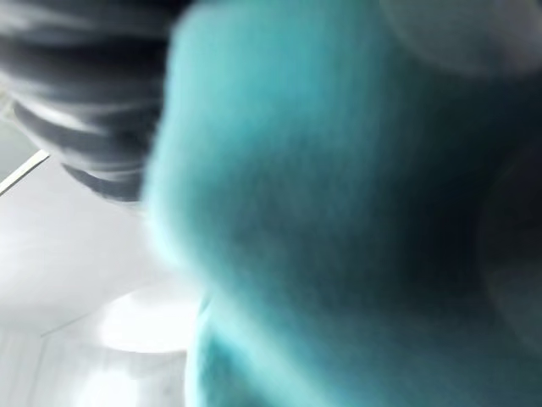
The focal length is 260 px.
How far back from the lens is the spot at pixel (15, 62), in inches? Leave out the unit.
2.4
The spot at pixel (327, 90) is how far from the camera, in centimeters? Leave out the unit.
4.1
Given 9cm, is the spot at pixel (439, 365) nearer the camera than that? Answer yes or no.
yes
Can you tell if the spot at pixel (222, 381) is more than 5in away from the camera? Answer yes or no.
no
